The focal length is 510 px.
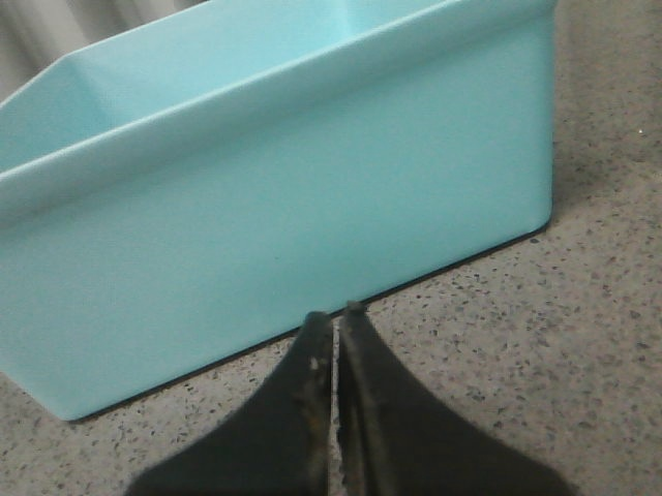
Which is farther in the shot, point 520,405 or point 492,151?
point 492,151

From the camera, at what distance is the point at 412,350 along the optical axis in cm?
18.6

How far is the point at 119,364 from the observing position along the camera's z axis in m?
0.193

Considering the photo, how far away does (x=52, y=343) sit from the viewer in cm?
17.9

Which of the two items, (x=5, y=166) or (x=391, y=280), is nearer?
(x=391, y=280)

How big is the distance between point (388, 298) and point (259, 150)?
89 mm

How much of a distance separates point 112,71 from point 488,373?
0.381m

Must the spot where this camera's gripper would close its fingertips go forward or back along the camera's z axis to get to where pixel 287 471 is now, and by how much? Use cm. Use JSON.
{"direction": "back", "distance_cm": 6.3}

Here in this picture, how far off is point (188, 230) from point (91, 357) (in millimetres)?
64

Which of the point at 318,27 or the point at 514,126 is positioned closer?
the point at 514,126

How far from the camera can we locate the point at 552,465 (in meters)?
0.140

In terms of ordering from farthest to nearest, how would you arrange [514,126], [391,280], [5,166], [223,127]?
[5,166]
[391,280]
[514,126]
[223,127]

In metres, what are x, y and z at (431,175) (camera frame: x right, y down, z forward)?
(0.036, -0.019, 0.182)

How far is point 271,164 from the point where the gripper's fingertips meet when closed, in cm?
7.4

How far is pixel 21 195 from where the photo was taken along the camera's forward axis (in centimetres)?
14.9

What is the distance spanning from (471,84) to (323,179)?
5.7 cm

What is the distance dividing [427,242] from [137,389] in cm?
12.8

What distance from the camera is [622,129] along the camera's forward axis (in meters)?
0.267

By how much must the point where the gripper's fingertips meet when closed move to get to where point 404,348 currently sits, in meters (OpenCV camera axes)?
(0.027, 0.012, 0.072)

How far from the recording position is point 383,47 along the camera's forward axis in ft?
0.501

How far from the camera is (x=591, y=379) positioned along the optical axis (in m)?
0.157

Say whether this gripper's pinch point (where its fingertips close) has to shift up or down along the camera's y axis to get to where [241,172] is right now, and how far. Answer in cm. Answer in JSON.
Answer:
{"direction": "up", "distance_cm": 5.1}

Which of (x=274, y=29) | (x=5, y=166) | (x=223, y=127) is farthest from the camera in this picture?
(x=274, y=29)

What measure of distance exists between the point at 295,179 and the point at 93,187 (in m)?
0.061

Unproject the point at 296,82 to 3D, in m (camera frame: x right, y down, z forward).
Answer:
(-0.010, -0.043, 0.152)

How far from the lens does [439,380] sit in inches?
6.80

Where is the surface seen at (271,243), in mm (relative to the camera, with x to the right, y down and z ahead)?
(-21, 6, 180)
